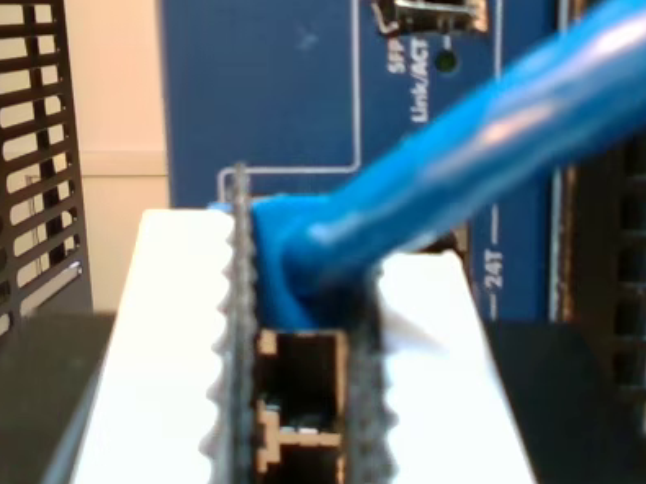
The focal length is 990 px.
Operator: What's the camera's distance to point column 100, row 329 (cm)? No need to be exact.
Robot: 9
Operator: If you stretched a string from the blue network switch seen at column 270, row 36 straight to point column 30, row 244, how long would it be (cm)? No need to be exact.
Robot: 38
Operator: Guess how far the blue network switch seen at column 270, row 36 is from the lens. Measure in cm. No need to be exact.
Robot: 11
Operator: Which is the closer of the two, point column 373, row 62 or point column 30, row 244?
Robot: point column 373, row 62
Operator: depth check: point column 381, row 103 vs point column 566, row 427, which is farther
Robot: point column 381, row 103
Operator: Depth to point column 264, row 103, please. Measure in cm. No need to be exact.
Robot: 11
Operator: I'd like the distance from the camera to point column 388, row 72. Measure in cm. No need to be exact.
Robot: 11
